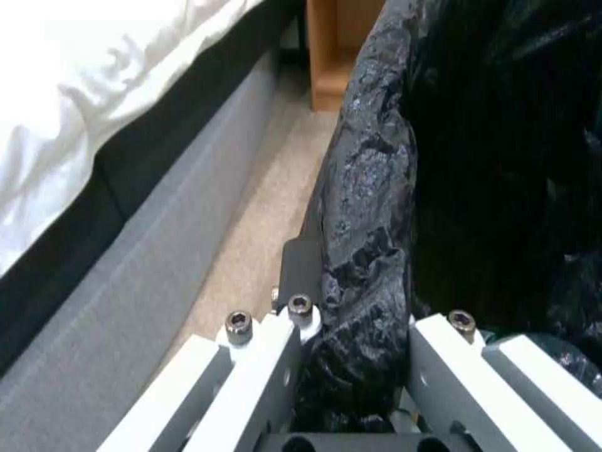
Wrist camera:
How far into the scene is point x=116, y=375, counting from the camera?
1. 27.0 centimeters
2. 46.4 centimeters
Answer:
2. 46.4 centimeters
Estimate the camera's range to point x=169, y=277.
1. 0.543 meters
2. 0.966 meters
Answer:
1. 0.543 meters
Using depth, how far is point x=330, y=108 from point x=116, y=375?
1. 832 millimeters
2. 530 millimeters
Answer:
1. 832 millimeters
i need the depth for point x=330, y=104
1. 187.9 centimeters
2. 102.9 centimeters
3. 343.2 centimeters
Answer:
2. 102.9 centimeters
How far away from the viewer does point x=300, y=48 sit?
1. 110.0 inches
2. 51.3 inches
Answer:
2. 51.3 inches
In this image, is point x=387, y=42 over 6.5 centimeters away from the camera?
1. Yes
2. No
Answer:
1. Yes
